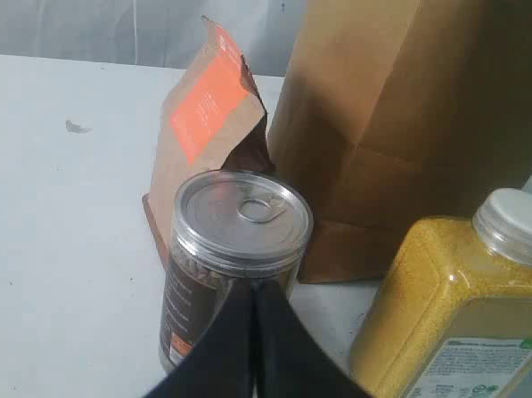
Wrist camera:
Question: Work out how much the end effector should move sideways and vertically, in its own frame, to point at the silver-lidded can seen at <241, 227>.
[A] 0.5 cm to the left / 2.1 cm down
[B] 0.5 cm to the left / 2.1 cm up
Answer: A

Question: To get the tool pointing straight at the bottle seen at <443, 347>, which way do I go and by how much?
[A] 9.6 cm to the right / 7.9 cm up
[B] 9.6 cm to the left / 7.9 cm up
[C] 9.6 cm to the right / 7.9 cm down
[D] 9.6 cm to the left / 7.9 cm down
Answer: C

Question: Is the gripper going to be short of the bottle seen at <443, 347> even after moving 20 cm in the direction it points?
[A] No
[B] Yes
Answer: A

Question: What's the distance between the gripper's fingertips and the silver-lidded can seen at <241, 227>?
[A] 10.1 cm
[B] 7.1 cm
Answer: A

